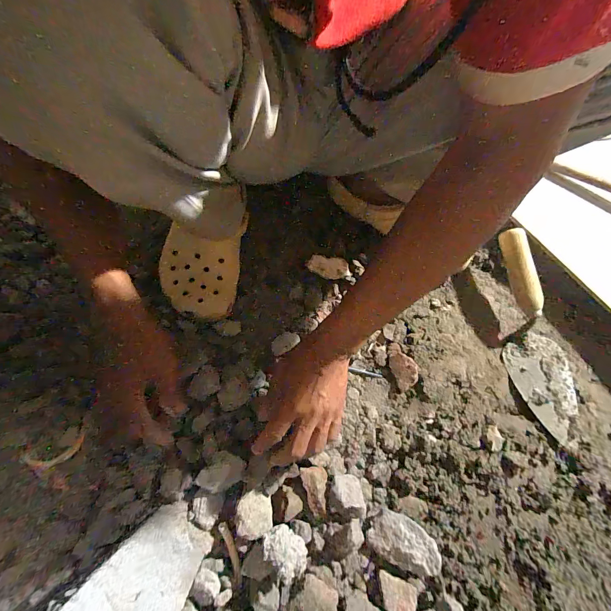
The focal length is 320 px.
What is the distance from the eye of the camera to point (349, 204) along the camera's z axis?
19.08 inches

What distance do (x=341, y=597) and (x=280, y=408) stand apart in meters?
0.222

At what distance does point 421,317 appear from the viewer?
490 mm

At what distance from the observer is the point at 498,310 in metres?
0.513

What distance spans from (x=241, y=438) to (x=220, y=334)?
14.1 centimetres

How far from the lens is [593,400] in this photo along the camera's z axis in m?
0.481

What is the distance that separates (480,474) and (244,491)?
0.305m

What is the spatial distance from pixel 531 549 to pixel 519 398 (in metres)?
0.182

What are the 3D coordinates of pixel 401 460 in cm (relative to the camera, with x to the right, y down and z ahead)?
(12.7, 20.5, 42.0)

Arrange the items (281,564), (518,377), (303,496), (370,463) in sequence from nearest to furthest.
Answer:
(281,564)
(303,496)
(370,463)
(518,377)

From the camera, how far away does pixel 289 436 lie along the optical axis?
42.4 cm

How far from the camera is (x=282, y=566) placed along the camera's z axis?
0.345m

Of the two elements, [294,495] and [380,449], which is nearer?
[294,495]

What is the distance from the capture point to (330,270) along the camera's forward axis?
0.499m

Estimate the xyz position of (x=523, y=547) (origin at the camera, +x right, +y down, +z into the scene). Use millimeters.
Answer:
(269, 298, 393)

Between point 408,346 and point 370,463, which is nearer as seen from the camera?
point 370,463

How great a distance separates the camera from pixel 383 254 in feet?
1.624

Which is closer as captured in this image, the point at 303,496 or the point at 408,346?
the point at 303,496

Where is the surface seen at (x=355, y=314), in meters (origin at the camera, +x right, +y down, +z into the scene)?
(0.077, 0.013, 0.488)

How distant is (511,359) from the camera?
0.482 metres

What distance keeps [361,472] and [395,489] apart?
0.152 ft

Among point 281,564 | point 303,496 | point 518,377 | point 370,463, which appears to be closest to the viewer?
point 281,564

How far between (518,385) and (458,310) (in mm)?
136
